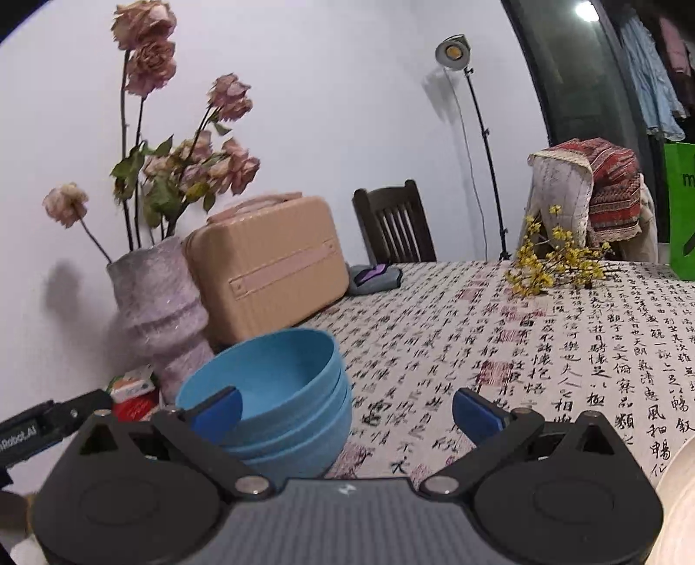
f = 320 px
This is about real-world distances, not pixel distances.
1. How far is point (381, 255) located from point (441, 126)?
116.9 cm.
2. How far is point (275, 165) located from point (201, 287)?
43.8 cm.
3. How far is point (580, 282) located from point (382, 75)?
125.5 cm.
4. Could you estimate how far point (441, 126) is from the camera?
164.8 cm.
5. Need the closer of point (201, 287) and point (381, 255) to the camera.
Point (201, 287).
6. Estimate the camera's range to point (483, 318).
48.9 cm.
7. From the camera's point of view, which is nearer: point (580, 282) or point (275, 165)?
Point (580, 282).
